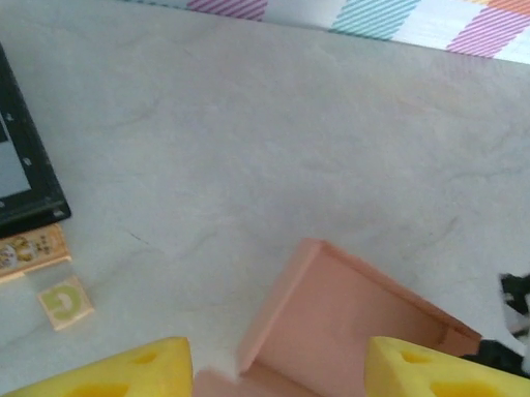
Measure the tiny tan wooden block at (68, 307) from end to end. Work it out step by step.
Actual size: about 3.1 cm
Opposite edges: (56, 285), (75, 321)
Size in the image = sqrt((75 - 56)^2 + (321 - 285)^2) = 41 px
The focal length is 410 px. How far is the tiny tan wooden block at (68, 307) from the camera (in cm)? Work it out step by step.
Depth = focal length * actual size / size in the image = 410 * 3.1 / 41 = 31.0 cm
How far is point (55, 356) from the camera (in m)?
0.30
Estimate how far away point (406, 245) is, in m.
0.43
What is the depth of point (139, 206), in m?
0.36
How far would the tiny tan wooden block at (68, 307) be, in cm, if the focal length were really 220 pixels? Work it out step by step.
Depth = focal length * actual size / size in the image = 220 * 3.1 / 41 = 16.6 cm
